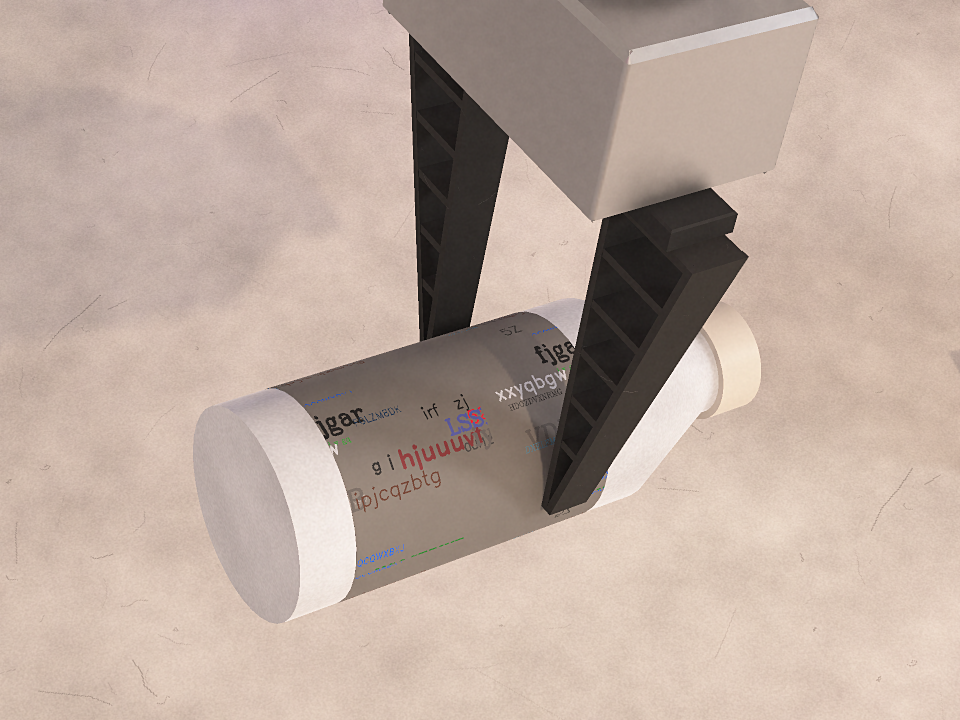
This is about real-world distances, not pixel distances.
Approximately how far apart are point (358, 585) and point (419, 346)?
0.207 feet

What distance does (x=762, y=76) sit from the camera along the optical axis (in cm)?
43.6

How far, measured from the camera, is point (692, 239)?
1.465ft

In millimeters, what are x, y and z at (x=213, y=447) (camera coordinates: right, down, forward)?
(-65, 21, 513)

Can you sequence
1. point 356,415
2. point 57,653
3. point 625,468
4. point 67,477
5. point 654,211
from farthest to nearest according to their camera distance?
point 67,477
point 57,653
point 625,468
point 356,415
point 654,211

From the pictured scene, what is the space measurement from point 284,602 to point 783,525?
24.8 cm

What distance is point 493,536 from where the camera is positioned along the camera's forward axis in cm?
52.3

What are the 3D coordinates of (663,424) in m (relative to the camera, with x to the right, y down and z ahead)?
(0.047, 0.016, 0.539)

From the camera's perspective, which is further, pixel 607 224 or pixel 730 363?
pixel 730 363

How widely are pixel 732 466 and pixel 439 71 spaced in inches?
9.83

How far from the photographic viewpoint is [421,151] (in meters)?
0.528

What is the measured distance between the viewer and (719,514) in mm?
703

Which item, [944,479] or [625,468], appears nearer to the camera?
[625,468]

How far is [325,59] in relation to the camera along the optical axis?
835 mm

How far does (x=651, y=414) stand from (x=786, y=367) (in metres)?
0.219

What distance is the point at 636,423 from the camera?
49.9cm

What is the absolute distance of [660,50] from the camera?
1.360 feet

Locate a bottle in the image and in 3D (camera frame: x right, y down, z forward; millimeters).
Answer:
[425, 454], at (-13, 22, 502)
